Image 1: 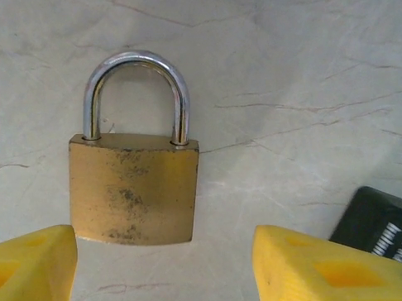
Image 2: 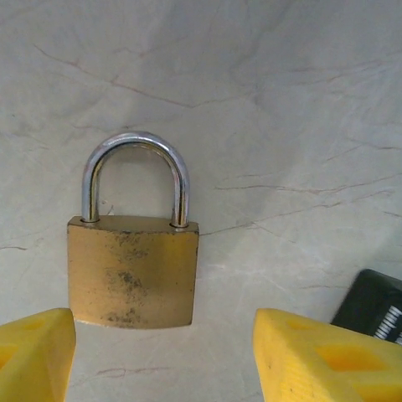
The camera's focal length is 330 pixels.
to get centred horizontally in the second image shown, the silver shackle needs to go right.
